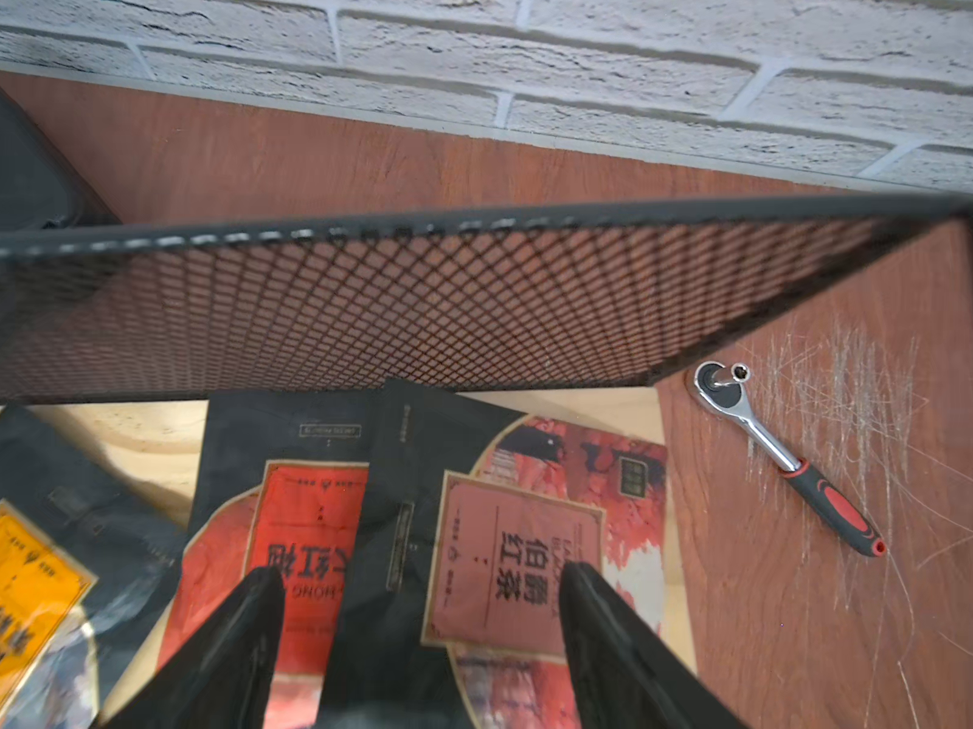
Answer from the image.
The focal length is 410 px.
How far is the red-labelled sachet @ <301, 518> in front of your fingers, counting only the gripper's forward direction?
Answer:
0.026 metres
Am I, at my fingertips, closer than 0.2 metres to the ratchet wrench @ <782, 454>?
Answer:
no
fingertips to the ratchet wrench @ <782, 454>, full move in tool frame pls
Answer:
right 0.242 metres, down 0.091 metres, forward 0.162 metres
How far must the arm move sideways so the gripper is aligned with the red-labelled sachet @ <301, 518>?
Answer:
left 0.038 metres
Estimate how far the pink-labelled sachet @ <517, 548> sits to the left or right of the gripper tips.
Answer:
right 0.025 metres
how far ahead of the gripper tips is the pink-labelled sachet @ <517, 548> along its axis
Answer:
0.019 metres
